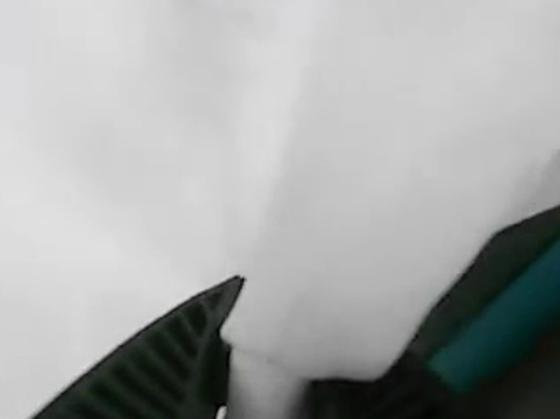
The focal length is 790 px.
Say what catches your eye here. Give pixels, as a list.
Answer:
- white shirt (278, 20)

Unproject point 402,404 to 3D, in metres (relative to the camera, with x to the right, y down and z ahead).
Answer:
(0.016, 0.025, 0.104)

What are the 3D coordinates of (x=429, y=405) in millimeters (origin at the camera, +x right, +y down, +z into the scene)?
(19, 25, 102)

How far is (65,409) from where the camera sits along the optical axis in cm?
9.8

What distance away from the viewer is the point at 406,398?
10.5cm

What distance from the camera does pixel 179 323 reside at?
4.70 inches

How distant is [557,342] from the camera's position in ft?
0.533

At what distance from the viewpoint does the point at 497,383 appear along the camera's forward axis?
17.0 centimetres

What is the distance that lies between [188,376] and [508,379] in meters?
0.086

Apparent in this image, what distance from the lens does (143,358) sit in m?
0.110

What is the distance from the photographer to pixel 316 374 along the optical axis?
117 mm

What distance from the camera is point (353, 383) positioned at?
111mm
